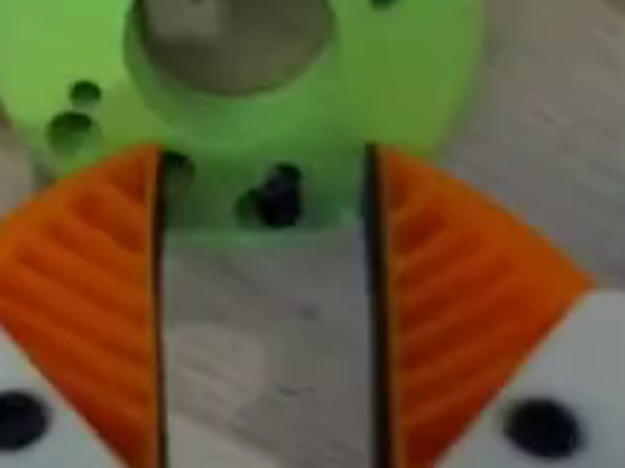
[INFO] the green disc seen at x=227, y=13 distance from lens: 7.9 in
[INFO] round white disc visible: no
